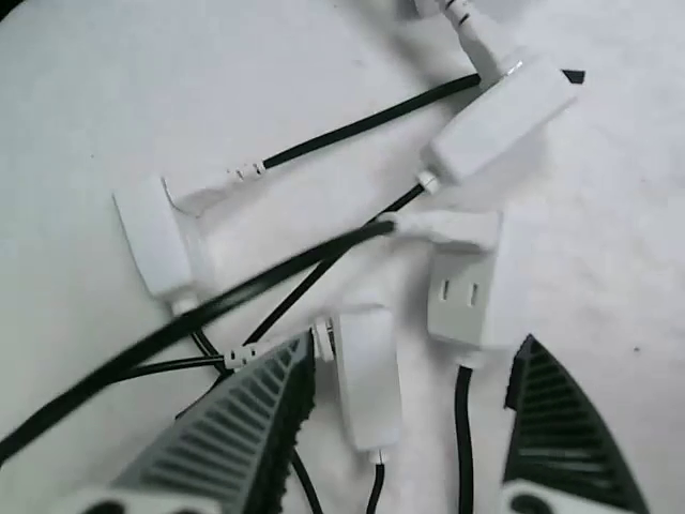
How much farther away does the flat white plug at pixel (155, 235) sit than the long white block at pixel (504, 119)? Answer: Approx. 2.8 centimetres
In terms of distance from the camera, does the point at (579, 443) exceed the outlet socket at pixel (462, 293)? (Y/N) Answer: N
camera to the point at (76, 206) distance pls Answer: Approx. 18.7 centimetres
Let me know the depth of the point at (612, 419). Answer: Approx. 15.8 centimetres
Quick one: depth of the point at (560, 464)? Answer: Approx. 8.5 centimetres
